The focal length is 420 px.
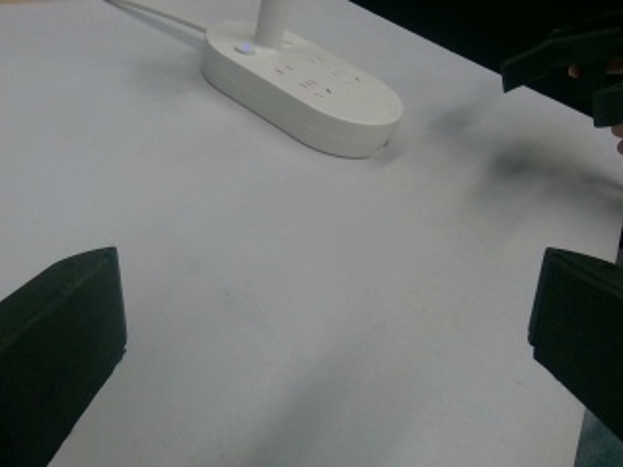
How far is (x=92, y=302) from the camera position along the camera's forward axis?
0.073 meters

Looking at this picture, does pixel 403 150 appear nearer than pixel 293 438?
No

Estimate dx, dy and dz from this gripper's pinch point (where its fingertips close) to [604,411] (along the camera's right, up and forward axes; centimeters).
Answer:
(4.3, -2.2, -4.2)

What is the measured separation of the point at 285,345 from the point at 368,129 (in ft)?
0.566

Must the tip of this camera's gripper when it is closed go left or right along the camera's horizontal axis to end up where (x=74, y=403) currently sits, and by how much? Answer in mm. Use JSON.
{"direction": "left", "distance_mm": 44}

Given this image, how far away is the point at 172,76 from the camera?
0.333 meters

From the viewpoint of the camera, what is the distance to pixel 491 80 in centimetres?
52.7

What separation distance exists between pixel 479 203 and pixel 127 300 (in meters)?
0.255

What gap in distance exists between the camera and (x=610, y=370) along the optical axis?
0.226 feet

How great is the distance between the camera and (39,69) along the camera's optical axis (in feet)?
0.959

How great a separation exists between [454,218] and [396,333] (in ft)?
0.391

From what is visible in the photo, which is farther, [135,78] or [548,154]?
[548,154]

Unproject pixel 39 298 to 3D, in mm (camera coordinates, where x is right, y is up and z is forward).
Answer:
(-43, -10, 65)

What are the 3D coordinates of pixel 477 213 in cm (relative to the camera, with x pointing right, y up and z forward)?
(12.0, 1.5, 31.3)

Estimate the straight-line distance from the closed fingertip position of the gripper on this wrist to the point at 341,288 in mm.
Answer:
115

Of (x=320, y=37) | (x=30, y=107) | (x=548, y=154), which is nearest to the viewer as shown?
(x=30, y=107)

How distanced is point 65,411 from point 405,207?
254 millimetres

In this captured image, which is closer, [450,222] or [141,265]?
[141,265]

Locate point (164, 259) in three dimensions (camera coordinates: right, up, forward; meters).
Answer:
(-0.073, -0.013, 0.206)

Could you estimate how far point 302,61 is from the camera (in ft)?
1.132

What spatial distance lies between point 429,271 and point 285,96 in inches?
6.19

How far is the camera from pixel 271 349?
18.8 cm

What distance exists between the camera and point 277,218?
25.0cm

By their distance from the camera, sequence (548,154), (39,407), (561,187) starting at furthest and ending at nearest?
(548,154), (561,187), (39,407)

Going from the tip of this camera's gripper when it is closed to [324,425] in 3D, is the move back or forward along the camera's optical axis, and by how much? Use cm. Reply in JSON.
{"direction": "forward", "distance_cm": 5.8}

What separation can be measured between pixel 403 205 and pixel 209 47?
19.4 centimetres

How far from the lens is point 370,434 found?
17.4cm
